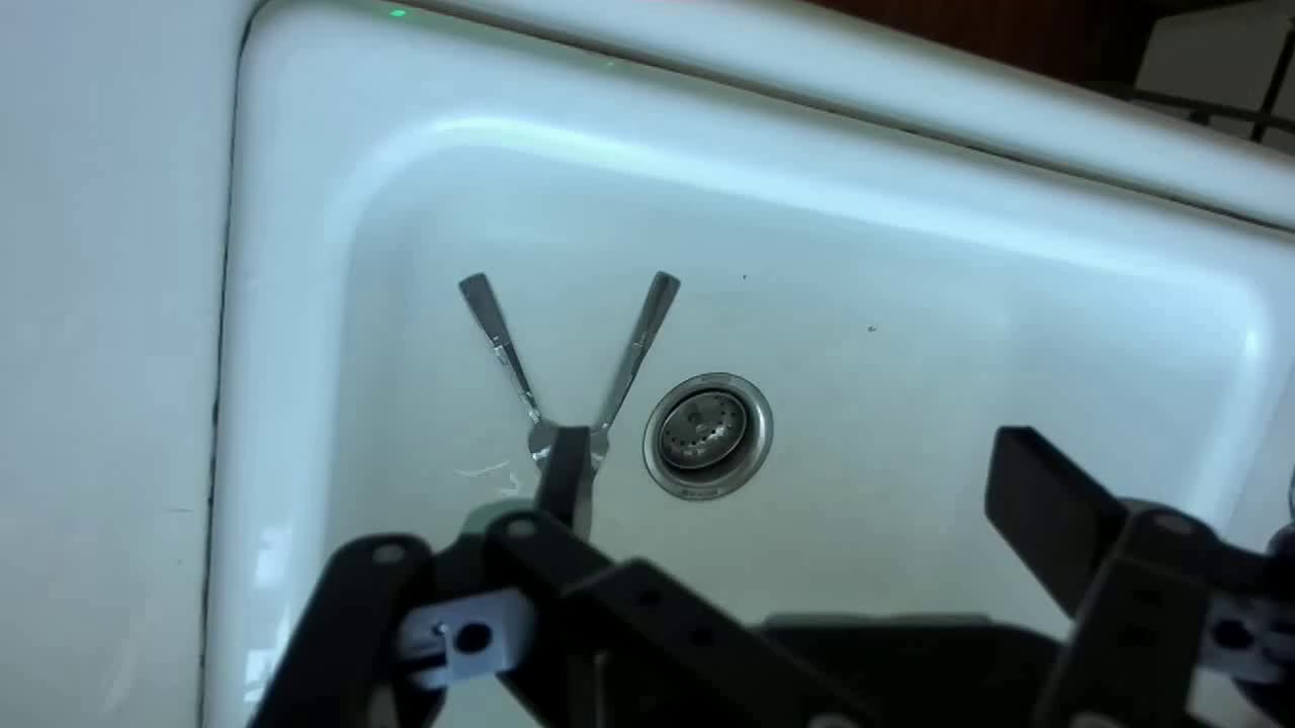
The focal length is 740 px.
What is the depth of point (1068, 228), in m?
0.506
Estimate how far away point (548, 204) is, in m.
0.514
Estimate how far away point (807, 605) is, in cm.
68.0
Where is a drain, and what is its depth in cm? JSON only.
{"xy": [707, 436], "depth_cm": 62.3}
